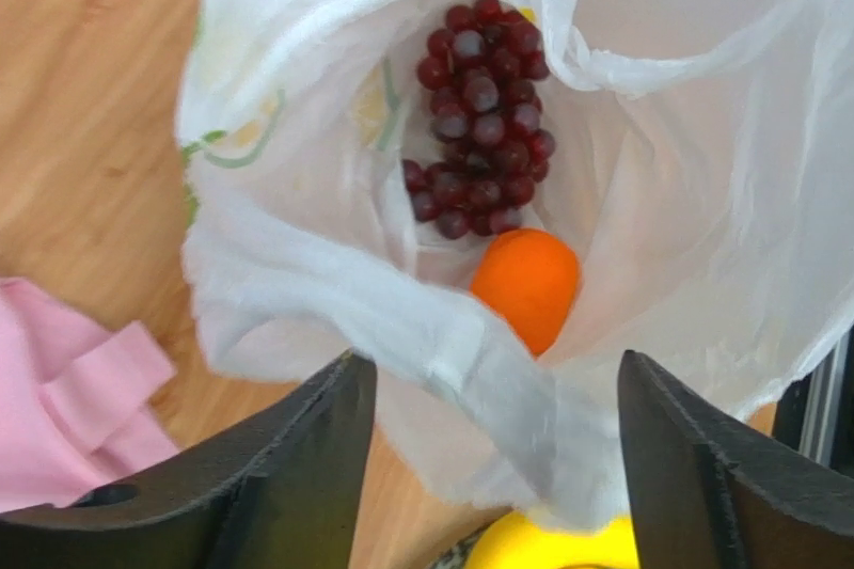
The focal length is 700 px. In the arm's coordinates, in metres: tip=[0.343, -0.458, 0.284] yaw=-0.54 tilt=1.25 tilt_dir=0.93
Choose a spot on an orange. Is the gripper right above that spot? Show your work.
Orange: at (528, 283)
Going straight down, the gripper lands at: (366, 475)
Offset right in the picture ≈ 0.078 m
Offset up in the picture ≈ 0.103 m
Picture right, in the arm's axes = (cos(yaw), sin(yaw)) = (cos(-0.54), sin(-0.54)) = (0.858, -0.514)
Picture up, in the arm's axes = (-sin(yaw), cos(yaw)) = (0.514, 0.858)
Move = offset right × picture right + offset up × picture up = 0.078 × (0.858, -0.514) + 0.103 × (0.514, 0.858) = (0.120, 0.048) m
Goal = tip + move = (0.343, -0.458) + (0.120, 0.048) = (0.463, -0.410) m
Length of the move = √(0.120² + 0.048²) = 0.129 m
Lined up (within 0.02 m)? 0.129 ≥ 0.02, so no
